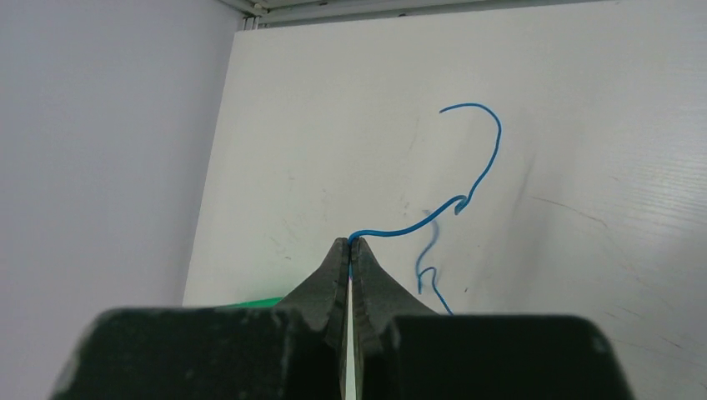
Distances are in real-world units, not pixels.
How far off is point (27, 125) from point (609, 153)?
0.65 metres

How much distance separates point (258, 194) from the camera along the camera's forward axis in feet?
1.68

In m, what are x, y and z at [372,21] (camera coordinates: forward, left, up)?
(0.380, -0.019, 0.193)

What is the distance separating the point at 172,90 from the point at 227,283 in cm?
32.1

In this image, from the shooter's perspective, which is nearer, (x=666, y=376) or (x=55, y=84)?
(x=666, y=376)

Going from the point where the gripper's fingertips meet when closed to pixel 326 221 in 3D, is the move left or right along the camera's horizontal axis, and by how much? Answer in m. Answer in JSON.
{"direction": "left", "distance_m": 0.030}

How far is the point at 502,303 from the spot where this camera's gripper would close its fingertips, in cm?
17.1

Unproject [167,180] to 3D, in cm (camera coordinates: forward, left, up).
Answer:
(61.3, 31.9, 3.9)

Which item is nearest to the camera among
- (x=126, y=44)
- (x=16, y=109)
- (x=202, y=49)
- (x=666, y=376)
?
(x=666, y=376)

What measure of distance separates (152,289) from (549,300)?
65.7cm

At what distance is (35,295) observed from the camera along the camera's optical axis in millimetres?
543

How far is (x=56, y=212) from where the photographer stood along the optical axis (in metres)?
0.53

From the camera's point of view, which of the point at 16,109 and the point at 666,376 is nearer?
the point at 666,376

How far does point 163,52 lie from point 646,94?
59.8cm

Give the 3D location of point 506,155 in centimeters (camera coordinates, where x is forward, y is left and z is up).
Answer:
(27.2, -11.5, 3.6)

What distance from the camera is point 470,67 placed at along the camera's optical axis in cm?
29.7

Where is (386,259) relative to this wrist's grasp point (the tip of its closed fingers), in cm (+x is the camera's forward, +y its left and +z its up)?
(19.5, -3.2, -3.6)

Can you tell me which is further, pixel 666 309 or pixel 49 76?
pixel 49 76

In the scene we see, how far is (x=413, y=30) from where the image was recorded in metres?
0.34

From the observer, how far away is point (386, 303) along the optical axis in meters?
0.08

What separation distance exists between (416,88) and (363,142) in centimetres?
7.8

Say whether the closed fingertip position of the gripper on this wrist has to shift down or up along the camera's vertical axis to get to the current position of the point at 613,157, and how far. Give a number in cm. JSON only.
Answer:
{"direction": "up", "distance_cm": 4.7}

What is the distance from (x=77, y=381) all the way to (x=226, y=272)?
57.4 centimetres

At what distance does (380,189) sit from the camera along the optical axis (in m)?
0.36

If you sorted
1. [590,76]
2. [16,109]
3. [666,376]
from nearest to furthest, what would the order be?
[666,376], [590,76], [16,109]

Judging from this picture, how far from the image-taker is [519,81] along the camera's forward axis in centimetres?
26.9

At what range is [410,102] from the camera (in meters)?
0.34
